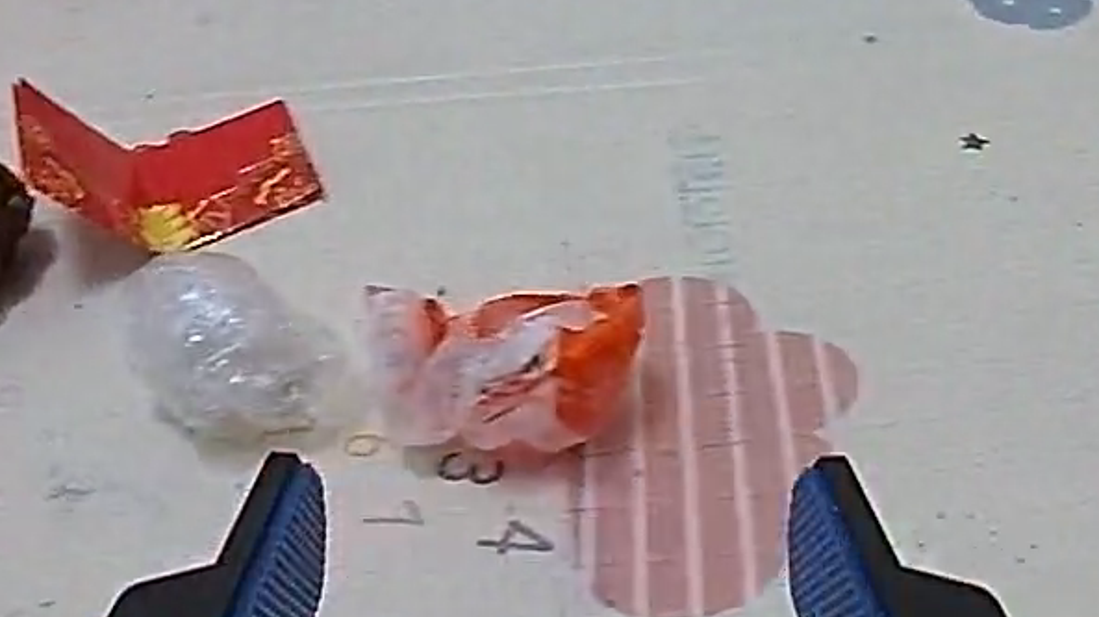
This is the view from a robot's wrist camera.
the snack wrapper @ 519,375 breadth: 57 mm
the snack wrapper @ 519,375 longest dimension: 89 mm
